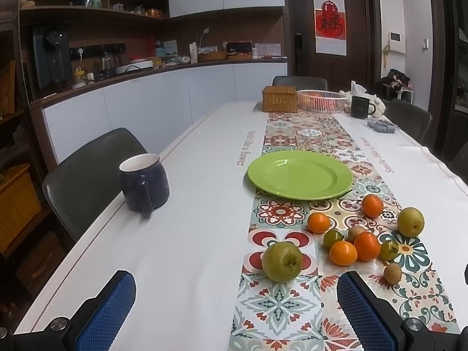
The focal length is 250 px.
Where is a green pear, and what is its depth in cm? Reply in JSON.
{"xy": [282, 261], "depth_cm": 26.5}
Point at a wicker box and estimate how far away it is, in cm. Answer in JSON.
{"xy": [280, 98], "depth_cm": 99.5}
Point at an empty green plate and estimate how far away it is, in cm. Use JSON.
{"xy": [300, 175], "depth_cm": 50.2}
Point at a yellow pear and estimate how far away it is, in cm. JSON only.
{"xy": [410, 222], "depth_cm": 30.3}
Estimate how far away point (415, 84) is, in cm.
159.9
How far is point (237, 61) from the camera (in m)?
1.85
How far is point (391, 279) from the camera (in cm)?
25.0
